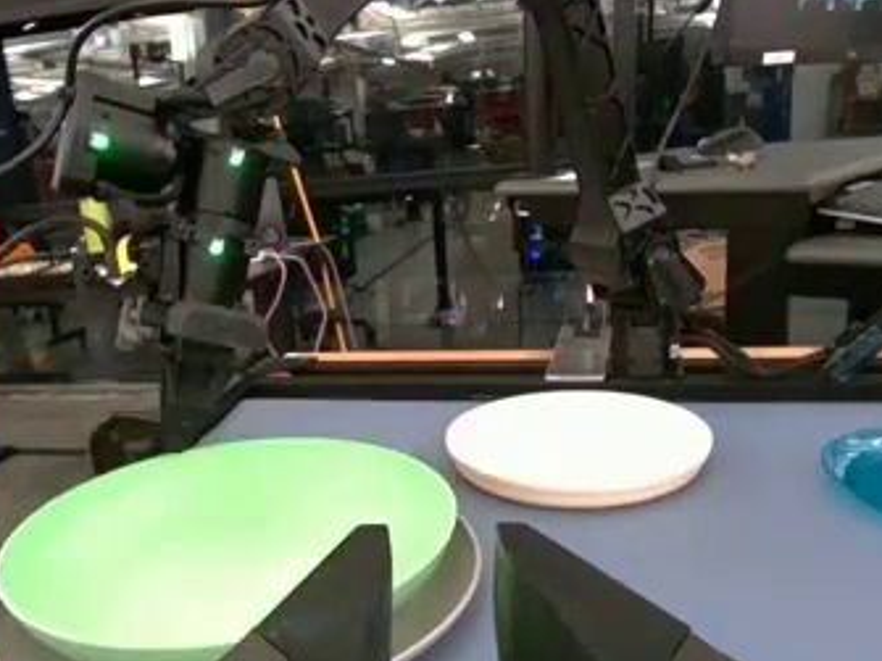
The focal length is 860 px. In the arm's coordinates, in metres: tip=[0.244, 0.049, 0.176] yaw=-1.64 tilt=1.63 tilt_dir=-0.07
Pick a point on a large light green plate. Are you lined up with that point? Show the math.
Large light green plate: pixel (219, 546)
Going straight down, the gripper lands: below the image
Offset right in the image ≈ -0.108 m
Offset up in the image ≈ 0.372 m
Image right, in the arm's axes = (cos(yaw), sin(yaw)) = (cos(-1.64), sin(-1.64)) = (-0.069, -0.998)
Image up, in the arm's axes = (-sin(yaw), cos(yaw)) = (0.998, -0.069)
Move = offset right × image right + offset up × image up = -0.108 × (-0.069, -0.998) + 0.372 × (0.998, -0.069) = (0.379, 0.082) m
New position = tip + move = (0.244, 0.049) + (0.379, 0.082) = (0.623, 0.131) m
Distance to move = √(0.379² + 0.082²) = 0.388 m
Lined up (within 0.02 m)? 0.388 ≥ 0.02, so no
